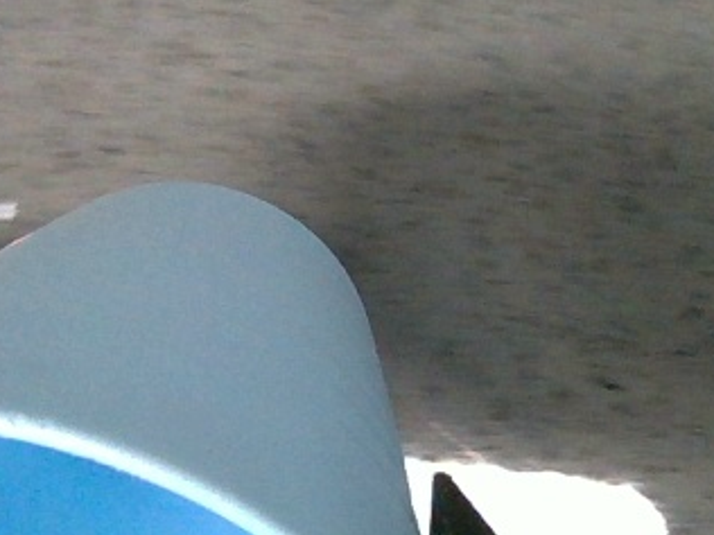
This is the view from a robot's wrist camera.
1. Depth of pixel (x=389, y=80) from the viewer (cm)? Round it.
20
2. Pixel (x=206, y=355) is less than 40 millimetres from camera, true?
no
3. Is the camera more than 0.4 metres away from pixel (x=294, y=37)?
no
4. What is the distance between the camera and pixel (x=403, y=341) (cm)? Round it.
20
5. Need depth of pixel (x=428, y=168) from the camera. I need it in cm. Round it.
20
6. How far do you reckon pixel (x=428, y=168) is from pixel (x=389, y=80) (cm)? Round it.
2
